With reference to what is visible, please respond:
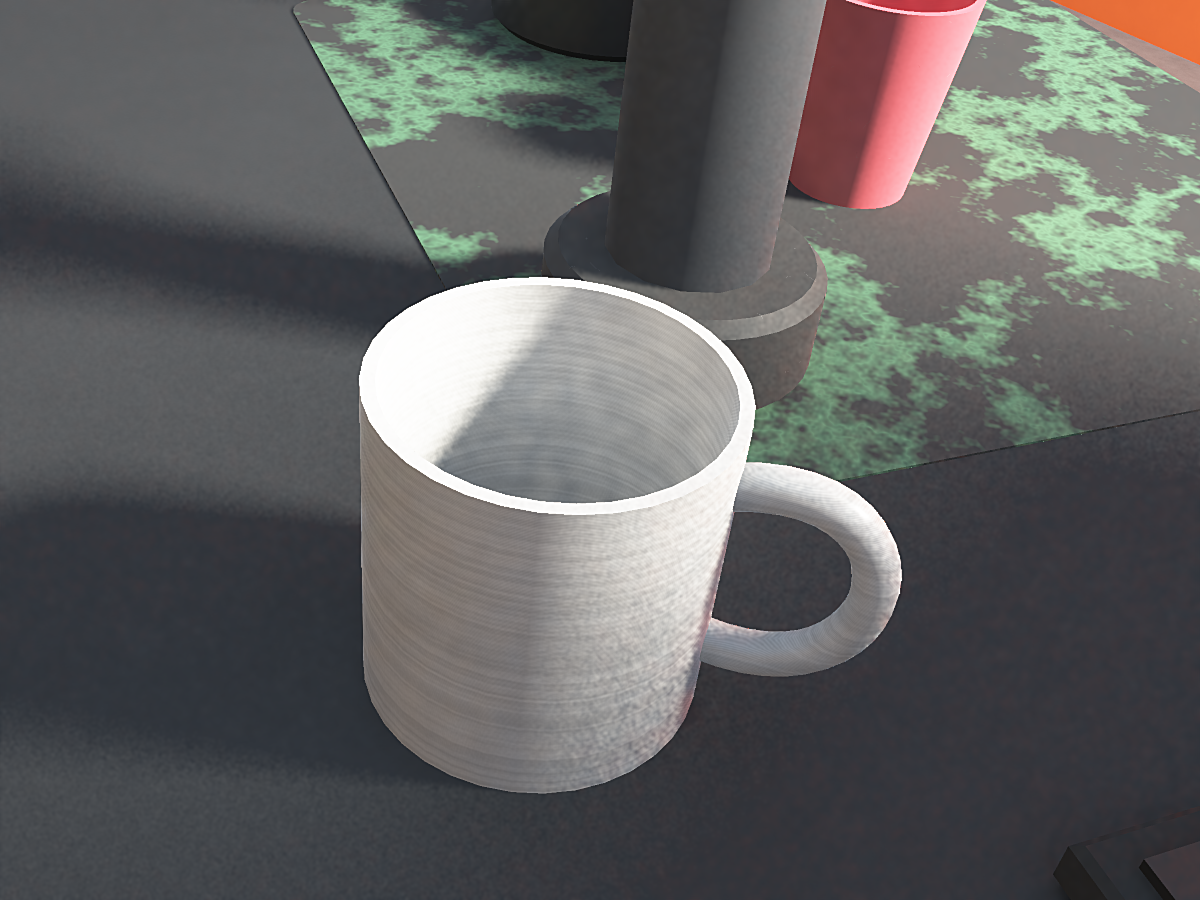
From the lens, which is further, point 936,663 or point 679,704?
point 936,663

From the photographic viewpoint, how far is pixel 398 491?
24.4 centimetres

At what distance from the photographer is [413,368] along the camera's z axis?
0.282 m

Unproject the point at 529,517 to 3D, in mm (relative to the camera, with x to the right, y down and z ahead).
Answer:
(-12, 12, 231)

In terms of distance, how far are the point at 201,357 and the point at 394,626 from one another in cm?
15.5

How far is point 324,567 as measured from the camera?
326 mm

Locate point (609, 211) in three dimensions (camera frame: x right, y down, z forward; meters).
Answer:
(0.003, -0.069, 0.384)

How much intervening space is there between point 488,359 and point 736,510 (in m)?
0.070

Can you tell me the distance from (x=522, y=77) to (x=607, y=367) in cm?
30.0

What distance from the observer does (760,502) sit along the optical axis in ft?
0.854

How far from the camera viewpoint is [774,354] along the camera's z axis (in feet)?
1.236

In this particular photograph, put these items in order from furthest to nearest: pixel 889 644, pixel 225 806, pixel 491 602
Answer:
pixel 889 644 → pixel 225 806 → pixel 491 602

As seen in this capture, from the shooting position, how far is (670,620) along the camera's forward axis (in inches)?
10.28

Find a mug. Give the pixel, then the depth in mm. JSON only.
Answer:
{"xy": [570, 592], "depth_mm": 243}

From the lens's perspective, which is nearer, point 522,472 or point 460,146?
point 522,472

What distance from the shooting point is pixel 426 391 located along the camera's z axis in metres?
0.290

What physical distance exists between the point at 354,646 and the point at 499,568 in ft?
0.266

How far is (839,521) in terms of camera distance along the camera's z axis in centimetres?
25.9
